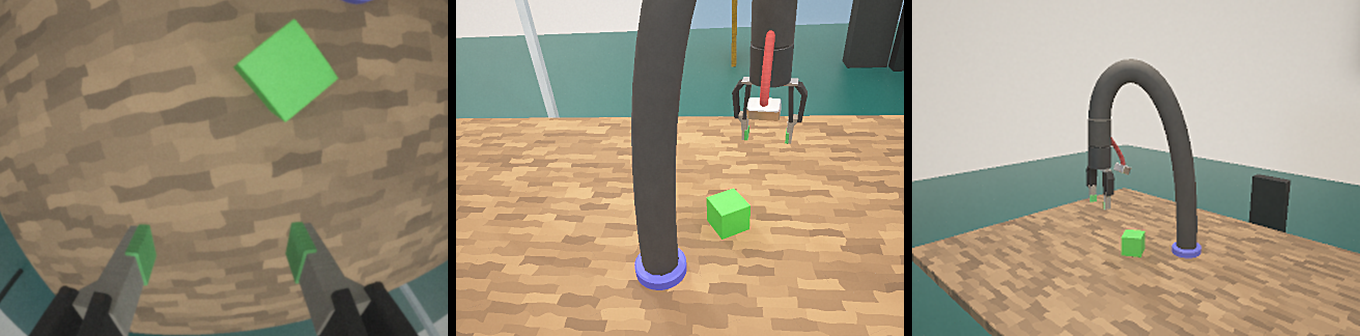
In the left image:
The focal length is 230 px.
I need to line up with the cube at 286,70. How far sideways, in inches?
2.0 inches to the right

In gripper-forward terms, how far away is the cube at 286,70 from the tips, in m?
about 0.091 meters

